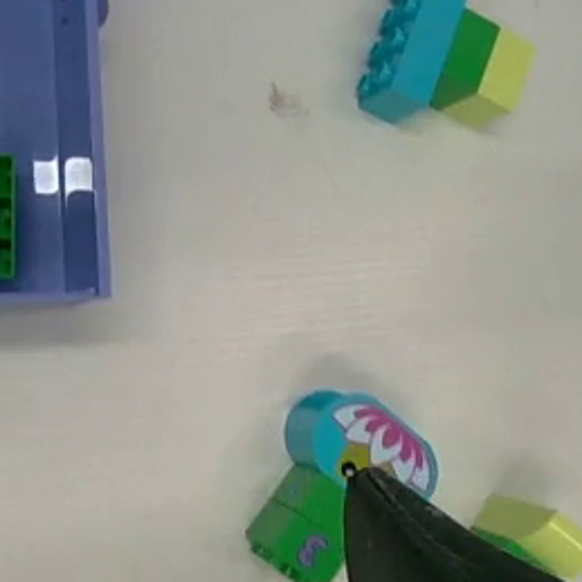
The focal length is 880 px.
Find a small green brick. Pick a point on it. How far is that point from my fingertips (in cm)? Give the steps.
Where the fingertips would meet: at (138, 482), depth ≈ 14.9 cm
Small green brick: at (466, 64), depth ≈ 37.1 cm
Ahead = object depth - fingertip depth = 37.1 - 14.9 = 22.2 cm
Right of the fingertips ≈ 13.1 cm
Down from the fingertips ≈ -15.2 cm
Straight-line distance = √(ahead² + right² + down²) = √(22.2² + 13.1² + (-15.2)²) = 29.9 cm
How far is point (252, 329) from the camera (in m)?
0.384
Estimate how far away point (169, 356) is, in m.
0.375
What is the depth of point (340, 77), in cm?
39.0
